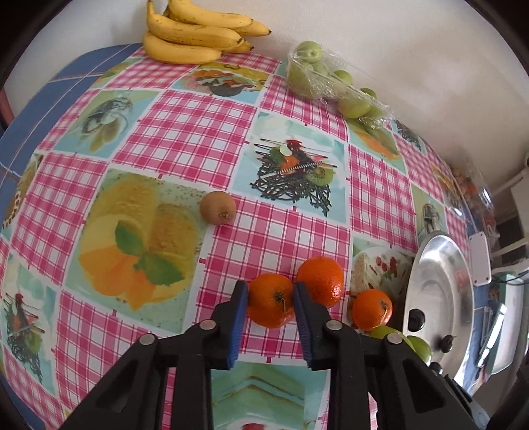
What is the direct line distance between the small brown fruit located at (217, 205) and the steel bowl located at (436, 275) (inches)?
11.8
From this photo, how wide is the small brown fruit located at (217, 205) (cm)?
2.6
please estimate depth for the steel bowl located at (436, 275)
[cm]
21.5
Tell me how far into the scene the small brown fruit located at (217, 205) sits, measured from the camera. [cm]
13.8
